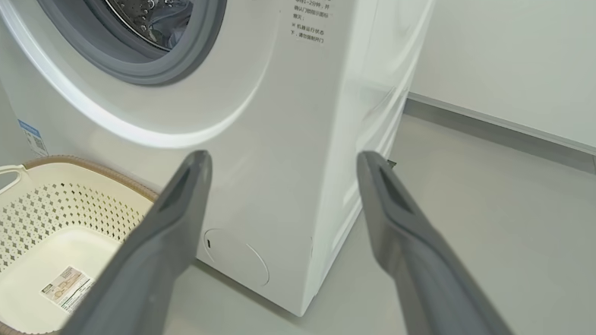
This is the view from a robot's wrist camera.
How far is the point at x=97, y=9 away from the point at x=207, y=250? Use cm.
38.3
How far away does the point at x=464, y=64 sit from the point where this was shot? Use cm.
88.9
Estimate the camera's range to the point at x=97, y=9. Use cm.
49.2
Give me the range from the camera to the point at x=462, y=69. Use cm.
89.6
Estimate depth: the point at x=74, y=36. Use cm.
45.2
